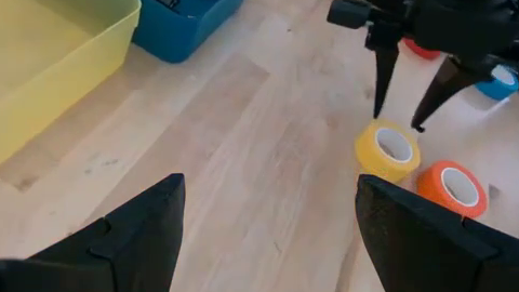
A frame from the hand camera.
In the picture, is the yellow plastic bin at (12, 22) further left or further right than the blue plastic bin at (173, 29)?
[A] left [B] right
A
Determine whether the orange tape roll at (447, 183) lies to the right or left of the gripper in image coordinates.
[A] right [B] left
A
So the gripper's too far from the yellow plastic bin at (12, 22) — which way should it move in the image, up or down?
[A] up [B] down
A
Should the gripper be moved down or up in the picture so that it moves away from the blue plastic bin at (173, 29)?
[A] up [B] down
B
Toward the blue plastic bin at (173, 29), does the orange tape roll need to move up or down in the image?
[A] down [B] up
B
